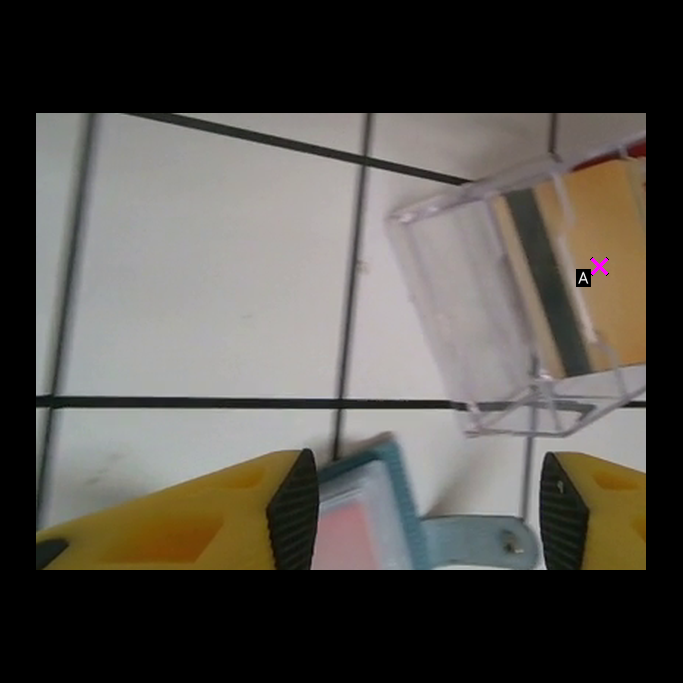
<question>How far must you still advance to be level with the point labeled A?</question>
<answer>About 5.7 inches.</answer>
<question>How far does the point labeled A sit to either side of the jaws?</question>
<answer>Right: 2.8 inches.</answer>
